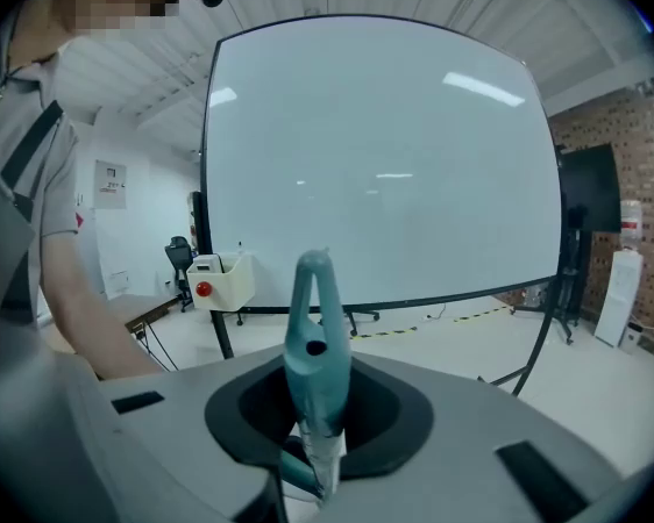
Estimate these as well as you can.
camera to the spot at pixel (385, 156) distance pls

approximately 0.329 metres

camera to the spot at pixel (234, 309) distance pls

approximately 0.309 metres

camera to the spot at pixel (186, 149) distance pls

approximately 2.071 metres

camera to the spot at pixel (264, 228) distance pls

approximately 0.366 metres

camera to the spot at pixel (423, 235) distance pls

approximately 0.368 metres

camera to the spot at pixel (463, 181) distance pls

approximately 0.334 metres

